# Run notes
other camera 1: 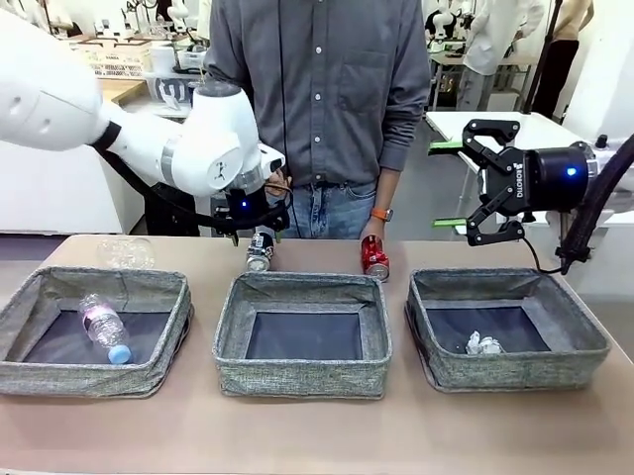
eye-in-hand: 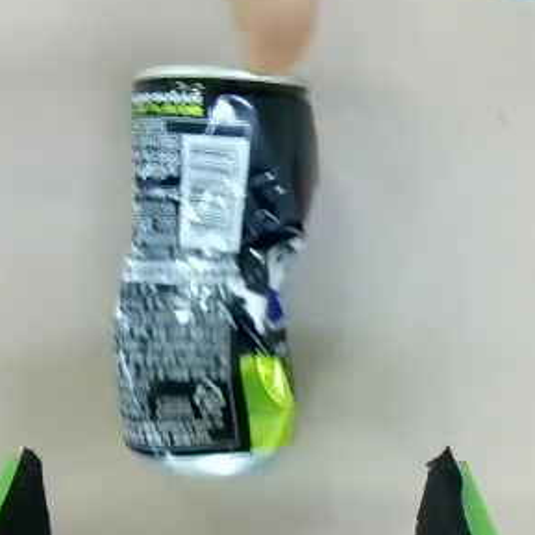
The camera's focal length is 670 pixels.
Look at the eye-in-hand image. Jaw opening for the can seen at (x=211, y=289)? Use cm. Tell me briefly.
The can seen at (x=211, y=289): about 4.3 cm.
